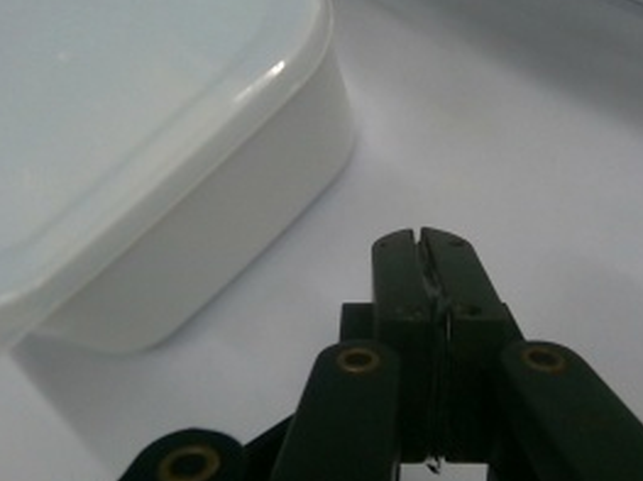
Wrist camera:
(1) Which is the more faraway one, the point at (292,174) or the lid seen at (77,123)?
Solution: point at (292,174)
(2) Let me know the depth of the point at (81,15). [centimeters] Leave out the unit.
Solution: 15.3
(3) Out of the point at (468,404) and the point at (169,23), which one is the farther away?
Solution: point at (169,23)
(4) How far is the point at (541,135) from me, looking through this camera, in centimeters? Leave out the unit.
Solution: 17.1
